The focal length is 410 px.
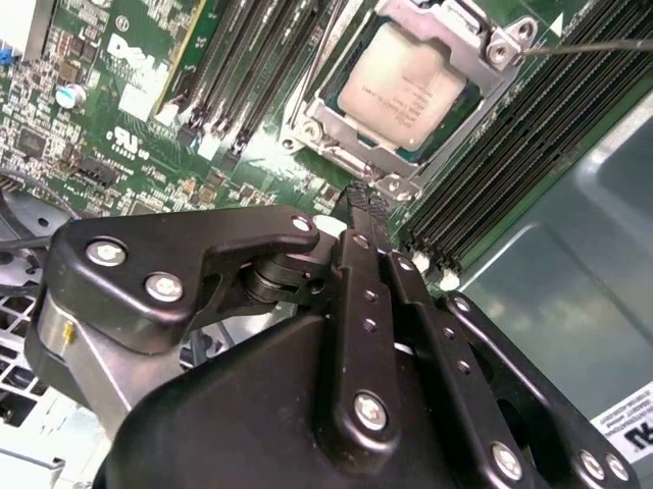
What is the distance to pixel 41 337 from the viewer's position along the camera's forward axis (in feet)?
0.248

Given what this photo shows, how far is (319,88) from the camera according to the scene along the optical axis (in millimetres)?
171

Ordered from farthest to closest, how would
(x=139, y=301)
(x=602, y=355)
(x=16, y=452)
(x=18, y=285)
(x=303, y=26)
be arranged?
(x=18, y=285) > (x=16, y=452) > (x=303, y=26) > (x=602, y=355) > (x=139, y=301)

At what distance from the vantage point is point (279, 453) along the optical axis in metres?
0.057

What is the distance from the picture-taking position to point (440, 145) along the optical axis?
18.6 centimetres

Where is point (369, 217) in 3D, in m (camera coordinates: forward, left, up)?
(0.148, -0.016, 0.009)

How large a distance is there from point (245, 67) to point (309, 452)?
0.506 ft

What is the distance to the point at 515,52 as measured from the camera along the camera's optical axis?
0.163 metres

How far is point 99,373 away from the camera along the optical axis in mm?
66

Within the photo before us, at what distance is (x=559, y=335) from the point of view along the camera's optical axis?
0.157 m

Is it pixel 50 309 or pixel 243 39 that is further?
pixel 243 39

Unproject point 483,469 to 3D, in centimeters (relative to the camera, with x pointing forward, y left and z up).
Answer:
(6.2, -2.5, -3.5)

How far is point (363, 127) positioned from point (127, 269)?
132mm

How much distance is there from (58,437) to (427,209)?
208mm

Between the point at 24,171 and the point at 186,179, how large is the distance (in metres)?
0.080

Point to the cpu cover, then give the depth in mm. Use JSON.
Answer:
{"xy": [449, 25], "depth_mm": 157}

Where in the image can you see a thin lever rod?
(597, 46)

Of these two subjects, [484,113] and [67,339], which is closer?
[67,339]

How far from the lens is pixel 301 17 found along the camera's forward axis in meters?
0.159
